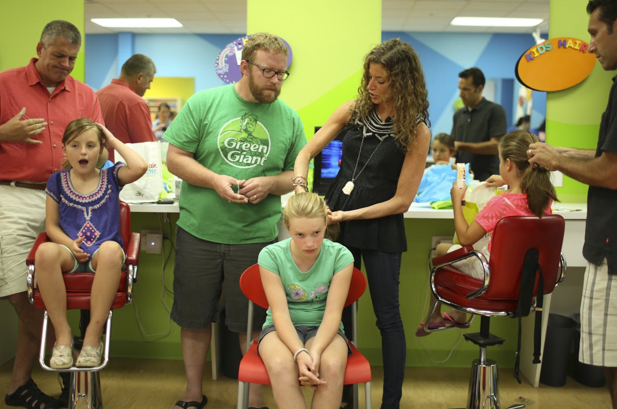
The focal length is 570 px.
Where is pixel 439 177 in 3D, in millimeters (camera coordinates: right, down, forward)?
(758, -158, 3314)

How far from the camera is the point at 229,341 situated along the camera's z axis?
10.4 ft

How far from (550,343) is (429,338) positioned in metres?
0.67

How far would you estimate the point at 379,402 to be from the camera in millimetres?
2842

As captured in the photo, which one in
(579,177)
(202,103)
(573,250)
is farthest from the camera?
(573,250)

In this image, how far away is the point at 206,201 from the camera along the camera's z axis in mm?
2525

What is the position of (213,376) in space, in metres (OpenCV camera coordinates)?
(-0.52, 0.94, 3.15)

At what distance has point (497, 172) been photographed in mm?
3485

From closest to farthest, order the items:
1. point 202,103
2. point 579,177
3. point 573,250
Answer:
point 579,177 < point 202,103 < point 573,250

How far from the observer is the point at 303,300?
212cm

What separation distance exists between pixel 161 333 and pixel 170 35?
188 cm

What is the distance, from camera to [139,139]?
347cm

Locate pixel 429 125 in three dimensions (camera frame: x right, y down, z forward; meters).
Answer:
(0.51, -0.33, 2.38)

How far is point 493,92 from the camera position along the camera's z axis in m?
3.67

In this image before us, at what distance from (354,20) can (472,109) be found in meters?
0.96

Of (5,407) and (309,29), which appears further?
(309,29)

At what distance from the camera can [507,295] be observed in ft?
7.09

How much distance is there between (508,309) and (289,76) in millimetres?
1958

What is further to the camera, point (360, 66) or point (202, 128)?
point (360, 66)

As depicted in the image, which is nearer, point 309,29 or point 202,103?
point 202,103

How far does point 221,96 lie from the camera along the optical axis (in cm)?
252

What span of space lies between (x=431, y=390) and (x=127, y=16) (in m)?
2.76

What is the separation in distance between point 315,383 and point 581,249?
1875 mm
